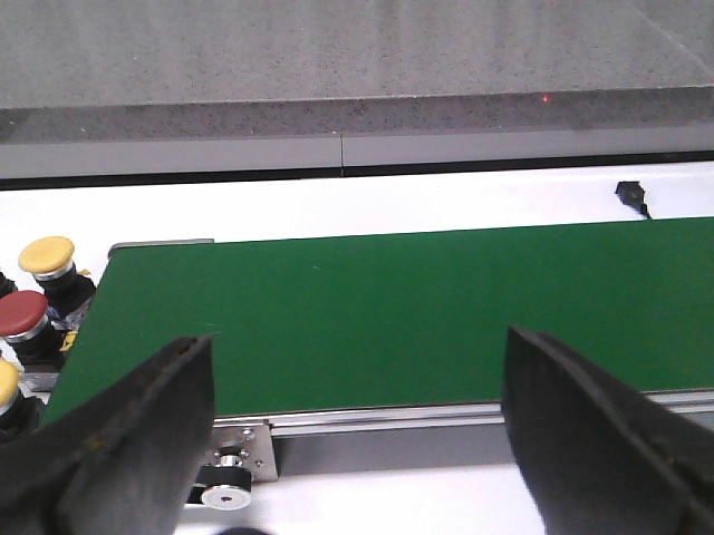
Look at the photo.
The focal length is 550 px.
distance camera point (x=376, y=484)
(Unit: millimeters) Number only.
343
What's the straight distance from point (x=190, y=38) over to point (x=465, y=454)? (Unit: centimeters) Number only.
54.6
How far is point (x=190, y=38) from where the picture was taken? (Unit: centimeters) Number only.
64.8
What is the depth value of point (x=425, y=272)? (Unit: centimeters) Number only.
38.4
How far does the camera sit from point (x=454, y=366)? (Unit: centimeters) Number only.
32.4
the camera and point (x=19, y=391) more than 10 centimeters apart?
yes
